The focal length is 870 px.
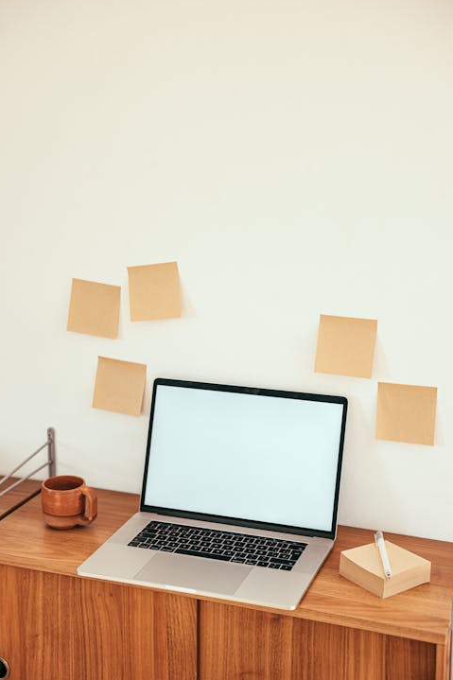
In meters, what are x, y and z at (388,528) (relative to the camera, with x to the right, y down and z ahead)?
(0.33, 0.38, 1.76)

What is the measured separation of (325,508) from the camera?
171cm

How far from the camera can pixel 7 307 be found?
1.95 m

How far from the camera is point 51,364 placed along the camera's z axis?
6.38ft

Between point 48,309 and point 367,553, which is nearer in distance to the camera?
point 367,553

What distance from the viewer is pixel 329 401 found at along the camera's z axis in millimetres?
1715

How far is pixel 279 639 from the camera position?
1.49m

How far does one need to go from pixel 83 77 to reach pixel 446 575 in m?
1.22

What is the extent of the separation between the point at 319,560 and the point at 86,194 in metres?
0.89

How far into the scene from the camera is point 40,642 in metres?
1.65

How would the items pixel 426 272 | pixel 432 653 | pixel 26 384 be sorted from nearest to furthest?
pixel 432 653 → pixel 426 272 → pixel 26 384

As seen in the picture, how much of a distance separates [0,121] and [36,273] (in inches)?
13.2

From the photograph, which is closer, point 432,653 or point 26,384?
point 432,653

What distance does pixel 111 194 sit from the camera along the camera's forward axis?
5.99 ft

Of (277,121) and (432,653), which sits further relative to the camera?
(277,121)

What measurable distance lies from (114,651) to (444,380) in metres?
0.80

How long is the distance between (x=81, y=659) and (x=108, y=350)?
64 cm

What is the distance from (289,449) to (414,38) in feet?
2.67

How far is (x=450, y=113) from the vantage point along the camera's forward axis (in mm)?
1589

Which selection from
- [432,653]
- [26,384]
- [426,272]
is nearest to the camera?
[432,653]

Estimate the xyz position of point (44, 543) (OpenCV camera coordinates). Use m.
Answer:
(-0.35, 0.39, 1.68)

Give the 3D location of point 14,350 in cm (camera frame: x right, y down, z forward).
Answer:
(-48, 2, 197)

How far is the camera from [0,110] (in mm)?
1873
